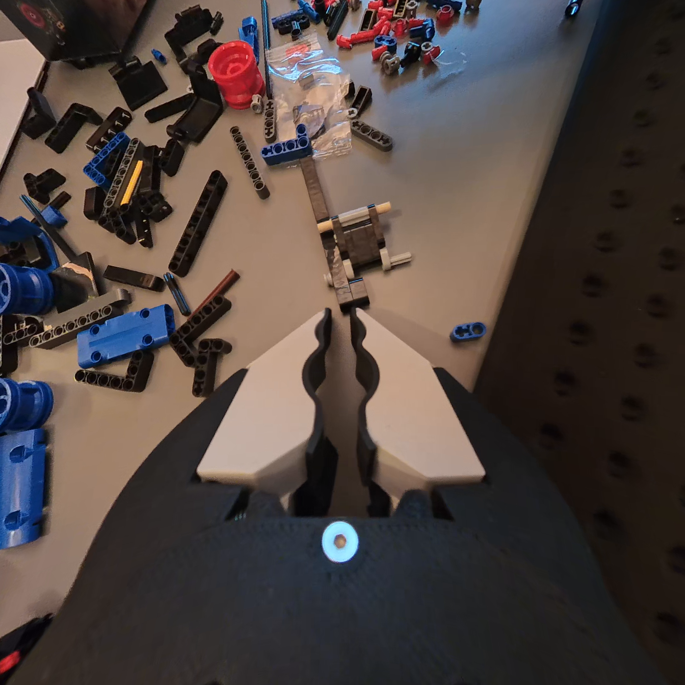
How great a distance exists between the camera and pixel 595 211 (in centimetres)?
12.7

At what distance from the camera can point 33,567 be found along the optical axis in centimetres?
14.8

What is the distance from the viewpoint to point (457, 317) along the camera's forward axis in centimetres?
14.6

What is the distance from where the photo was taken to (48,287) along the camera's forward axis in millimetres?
178

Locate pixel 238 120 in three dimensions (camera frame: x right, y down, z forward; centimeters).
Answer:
(-7.1, -15.3, 19.8)

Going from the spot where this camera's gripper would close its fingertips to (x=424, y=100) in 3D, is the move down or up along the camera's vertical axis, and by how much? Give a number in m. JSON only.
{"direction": "up", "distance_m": 0.135}

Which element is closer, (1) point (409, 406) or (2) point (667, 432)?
(1) point (409, 406)

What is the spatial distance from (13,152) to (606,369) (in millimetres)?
409

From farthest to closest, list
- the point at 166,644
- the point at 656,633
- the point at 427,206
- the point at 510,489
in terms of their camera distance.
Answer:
1. the point at 427,206
2. the point at 656,633
3. the point at 510,489
4. the point at 166,644

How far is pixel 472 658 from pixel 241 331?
152 millimetres

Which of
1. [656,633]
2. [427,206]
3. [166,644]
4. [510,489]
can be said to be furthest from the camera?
[427,206]

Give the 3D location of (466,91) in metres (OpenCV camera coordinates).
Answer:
(0.076, -0.153, 0.175)

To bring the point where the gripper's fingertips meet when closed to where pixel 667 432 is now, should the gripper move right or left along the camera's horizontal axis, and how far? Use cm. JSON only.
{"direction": "right", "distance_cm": 11.8}

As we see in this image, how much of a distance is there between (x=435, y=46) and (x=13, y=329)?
31.8cm

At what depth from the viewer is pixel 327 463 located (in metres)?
0.139

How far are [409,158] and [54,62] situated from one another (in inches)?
12.45

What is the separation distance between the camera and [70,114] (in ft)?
0.702

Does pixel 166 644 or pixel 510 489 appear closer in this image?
pixel 166 644

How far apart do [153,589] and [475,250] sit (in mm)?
170

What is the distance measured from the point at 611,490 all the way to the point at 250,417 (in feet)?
0.421

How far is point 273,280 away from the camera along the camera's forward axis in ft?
0.547

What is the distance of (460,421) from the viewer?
0.249 ft

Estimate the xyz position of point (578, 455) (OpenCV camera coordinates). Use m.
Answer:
(0.088, 0.042, 0.108)

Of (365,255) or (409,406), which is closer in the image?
(409,406)

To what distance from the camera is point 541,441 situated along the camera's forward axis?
0.363 feet

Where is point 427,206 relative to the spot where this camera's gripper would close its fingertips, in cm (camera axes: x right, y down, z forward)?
(4.8, -6.1, 1.1)

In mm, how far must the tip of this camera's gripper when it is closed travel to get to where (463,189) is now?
98
